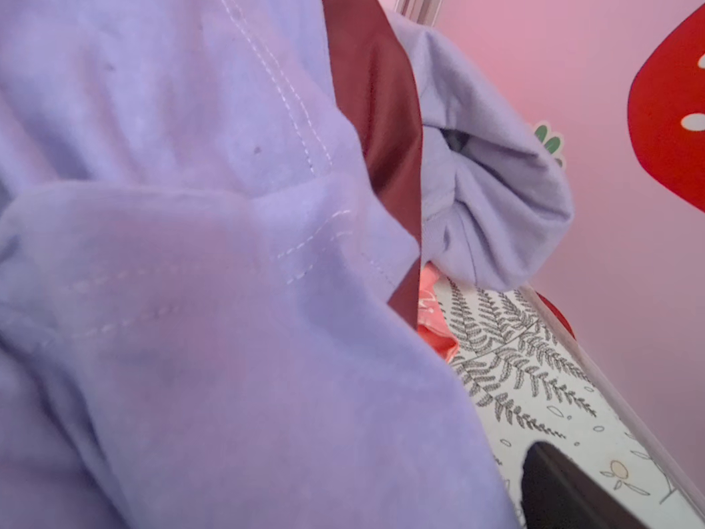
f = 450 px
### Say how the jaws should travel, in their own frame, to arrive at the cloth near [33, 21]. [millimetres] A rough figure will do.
To get to the cloth near [33, 21]: 57 mm to the left, 79 mm up and 43 mm forward.

